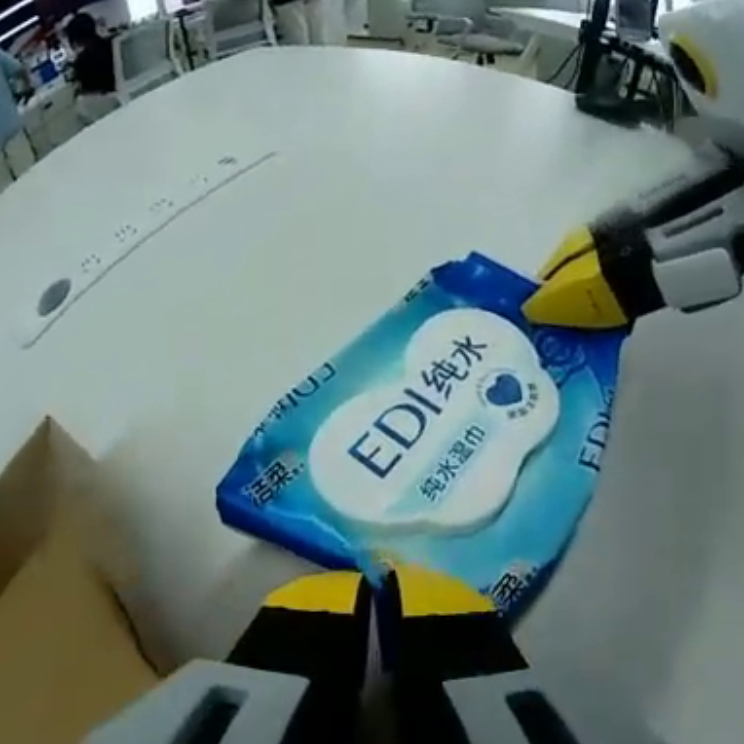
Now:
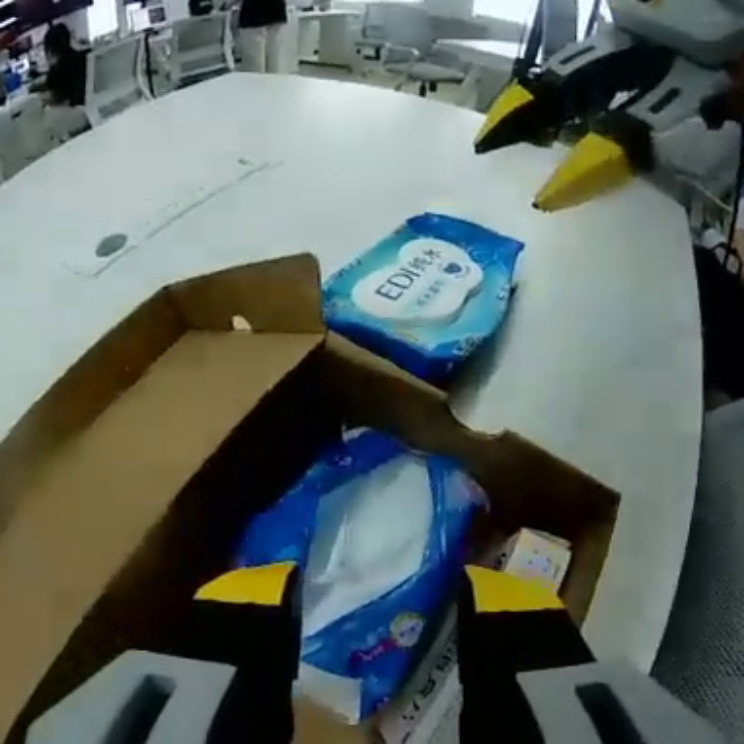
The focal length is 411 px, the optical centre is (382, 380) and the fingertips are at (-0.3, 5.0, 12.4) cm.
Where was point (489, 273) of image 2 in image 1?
[570, 398]
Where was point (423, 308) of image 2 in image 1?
[436, 502]
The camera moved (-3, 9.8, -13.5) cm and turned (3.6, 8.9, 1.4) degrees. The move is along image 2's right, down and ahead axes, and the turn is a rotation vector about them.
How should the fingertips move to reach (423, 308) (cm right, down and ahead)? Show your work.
Match in image 1: (436, 502)
Lens distortion: small
Corrected for the turn = (436, 502) rotated by (-3.6, -8.9, -1.4) degrees = (376, 529)
Parallax in y = 529 - 308 = 221 px
Pixels from centre = 529 - 380 = 149 px
Depth = (focal length × move down - pixels from centre × move ahead) / parallax = (411 × 9.8 - 149 × (-13.5)) / 221 = (4027.8 - (-2011.5)) / 221 = 6039.3 / 221 = 27.3 cm
Right of the camera = (x - centre x) × depth / focal length = (423 - 382) × 27.3 / 411 = 2.7 cm
Down from the camera = (y - centre y) × depth / focal length = (308 - 380) × 27.3 / 411 = -4.8 cm
Offset = (right, down, depth) - fingertips = (2.7, -4.8, 27.3) - (-0.3, 5.0, 12.4) = (3.0, -9.8, 14.9) cm
Between the fingers? no
